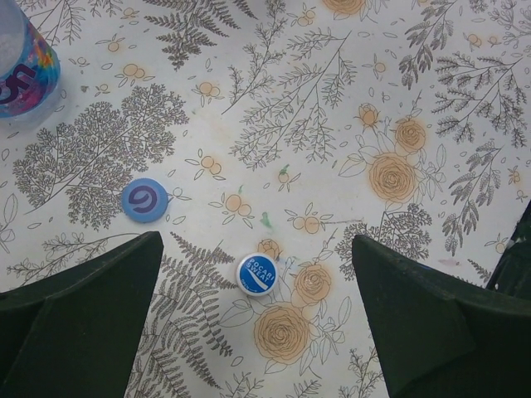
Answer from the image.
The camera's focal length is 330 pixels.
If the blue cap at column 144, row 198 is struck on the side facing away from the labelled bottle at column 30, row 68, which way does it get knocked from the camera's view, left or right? left
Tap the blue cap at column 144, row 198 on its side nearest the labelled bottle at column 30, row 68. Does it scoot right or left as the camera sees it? right
